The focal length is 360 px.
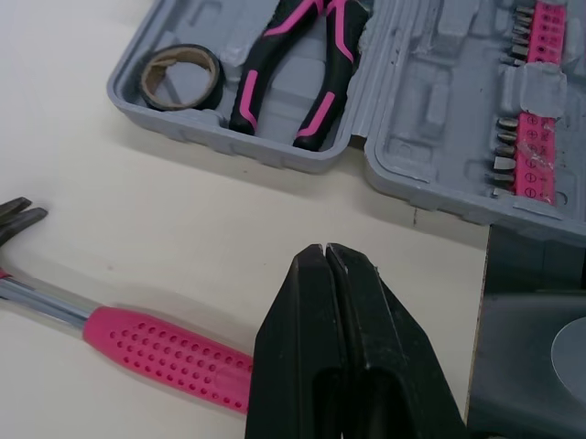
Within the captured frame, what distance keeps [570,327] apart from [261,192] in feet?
0.712

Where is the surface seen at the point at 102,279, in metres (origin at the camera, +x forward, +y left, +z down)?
(0.158, 0.087, 0.026)

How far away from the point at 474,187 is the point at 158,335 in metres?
0.155

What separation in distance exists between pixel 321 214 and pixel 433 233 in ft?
0.177

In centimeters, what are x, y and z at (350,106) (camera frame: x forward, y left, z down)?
(17.0, -2.6, -5.5)

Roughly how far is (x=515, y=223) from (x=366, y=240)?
0.065 metres

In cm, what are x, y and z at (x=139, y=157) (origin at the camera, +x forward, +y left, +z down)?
(17.7, 7.8, -3.2)

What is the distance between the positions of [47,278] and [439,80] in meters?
0.213

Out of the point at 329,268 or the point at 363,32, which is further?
the point at 363,32

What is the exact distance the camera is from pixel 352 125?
170mm

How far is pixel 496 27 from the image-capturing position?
20.0 cm

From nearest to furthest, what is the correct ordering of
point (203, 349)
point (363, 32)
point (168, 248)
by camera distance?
point (203, 349) → point (168, 248) → point (363, 32)

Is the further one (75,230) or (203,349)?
(75,230)

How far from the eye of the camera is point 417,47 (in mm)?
194

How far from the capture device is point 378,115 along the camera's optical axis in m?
0.173

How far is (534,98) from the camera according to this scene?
0.178 metres

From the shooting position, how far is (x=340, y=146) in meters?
0.161

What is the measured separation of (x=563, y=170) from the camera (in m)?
0.172

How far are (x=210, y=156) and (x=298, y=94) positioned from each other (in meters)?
0.056

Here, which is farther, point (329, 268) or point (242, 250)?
point (242, 250)

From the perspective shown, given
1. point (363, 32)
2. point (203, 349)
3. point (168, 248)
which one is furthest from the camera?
point (363, 32)

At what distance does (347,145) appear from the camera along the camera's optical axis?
18.1cm

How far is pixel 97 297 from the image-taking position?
0.510 feet
